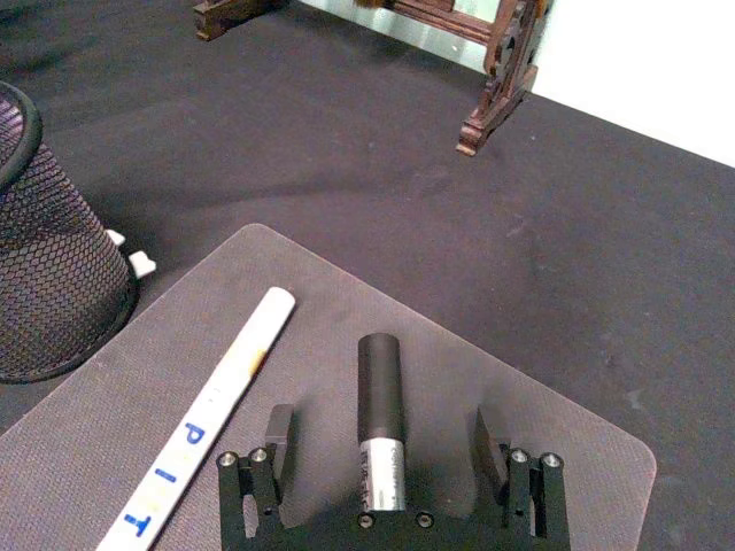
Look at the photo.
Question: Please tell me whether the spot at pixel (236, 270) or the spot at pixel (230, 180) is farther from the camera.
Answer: the spot at pixel (230, 180)

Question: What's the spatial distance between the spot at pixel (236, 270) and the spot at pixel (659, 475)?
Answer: approx. 21.4 cm

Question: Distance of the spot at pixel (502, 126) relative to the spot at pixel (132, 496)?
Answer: approx. 30.4 cm

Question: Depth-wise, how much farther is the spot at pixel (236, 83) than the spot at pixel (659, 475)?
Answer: approx. 16.0 cm

